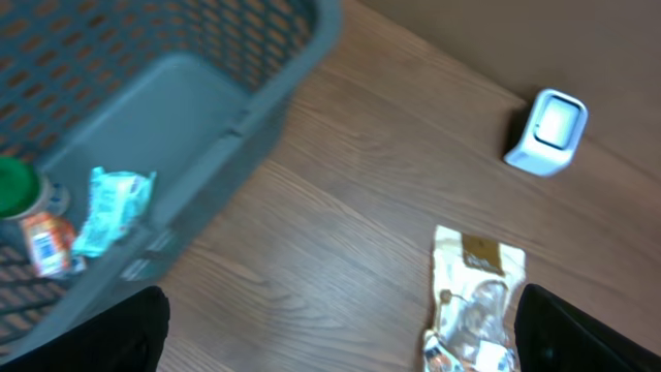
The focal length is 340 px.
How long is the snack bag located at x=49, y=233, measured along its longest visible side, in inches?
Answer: 3.0
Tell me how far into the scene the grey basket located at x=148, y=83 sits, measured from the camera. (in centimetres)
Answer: 50.4
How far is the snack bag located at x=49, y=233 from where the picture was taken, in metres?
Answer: 0.386
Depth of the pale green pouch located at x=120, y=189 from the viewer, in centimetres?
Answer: 43.7
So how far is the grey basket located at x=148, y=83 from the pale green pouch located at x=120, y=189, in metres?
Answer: 0.174
